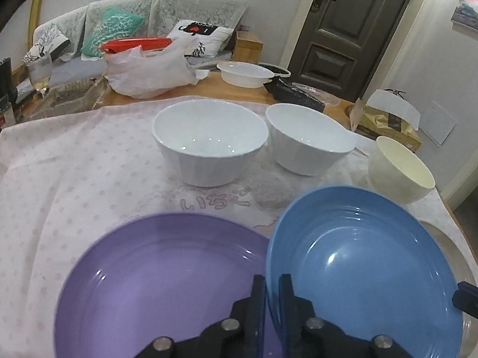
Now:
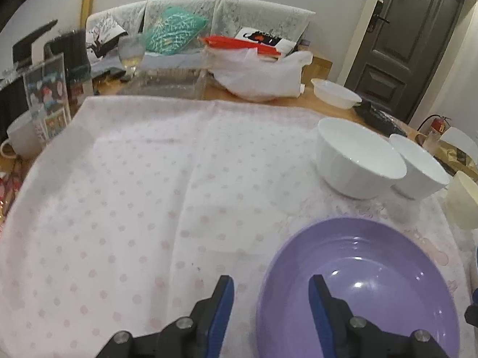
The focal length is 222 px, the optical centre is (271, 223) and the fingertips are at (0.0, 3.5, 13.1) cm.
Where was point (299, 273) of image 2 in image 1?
[105, 280]
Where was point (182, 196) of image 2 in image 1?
[46, 212]
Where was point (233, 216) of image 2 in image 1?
[76, 225]
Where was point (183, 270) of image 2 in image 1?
[35, 279]
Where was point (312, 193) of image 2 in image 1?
[154, 189]
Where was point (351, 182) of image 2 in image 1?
[197, 170]
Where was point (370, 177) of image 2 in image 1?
[208, 161]
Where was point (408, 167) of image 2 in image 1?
[275, 138]
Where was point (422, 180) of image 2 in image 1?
[304, 151]
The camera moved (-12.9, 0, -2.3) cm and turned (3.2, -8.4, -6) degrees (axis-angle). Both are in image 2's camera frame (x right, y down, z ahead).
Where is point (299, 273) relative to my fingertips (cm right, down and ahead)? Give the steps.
Match in image 1: (105, 280)
Lens distortion: too large to triangulate
Estimated depth ≈ 16.9 cm
Right of the camera = (x − centre x) × depth ÷ focal length = (299 − 271) × 16.9 ÷ 222 = 2.1 cm
Down from the camera = (y − centre y) × depth ÷ focal length = (273 − 223) × 16.9 ÷ 222 = 3.8 cm
From the fingertips = (right, down, depth) − fingertips = (2.1, 3.8, 16.9) − (0.0, 3.5, 13.1) = (2.1, 0.3, 3.8) cm
Would closing now pinch that exact spot? no
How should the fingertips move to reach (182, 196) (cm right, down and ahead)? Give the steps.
Match in image 1: (46, 212)
Lens distortion: too large to triangulate
Estimated depth ≈ 20.0 cm
Right of the camera ≈ -8.5 cm
Down from the camera ≈ -2.6 cm
From the fingertips = (right, down, depth) − fingertips = (-8.5, -2.6, 20.0) − (0.0, 3.5, 13.1) = (-8.5, -6.1, 6.9) cm
Would closing now pinch that exact spot? no
